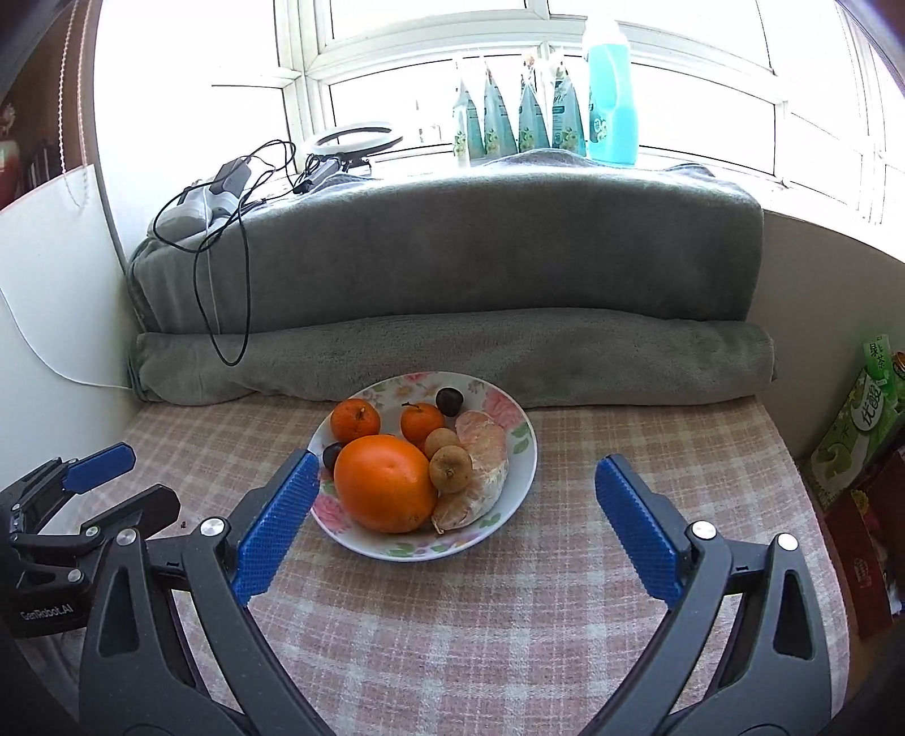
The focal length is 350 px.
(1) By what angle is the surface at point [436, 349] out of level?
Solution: 63 deg.
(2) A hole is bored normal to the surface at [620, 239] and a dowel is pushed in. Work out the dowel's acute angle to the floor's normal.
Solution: 87 deg.
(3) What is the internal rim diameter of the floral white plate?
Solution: 16.7 cm.
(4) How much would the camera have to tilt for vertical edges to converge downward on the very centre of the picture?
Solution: 52 deg.
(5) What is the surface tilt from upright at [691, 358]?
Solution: 53 deg.
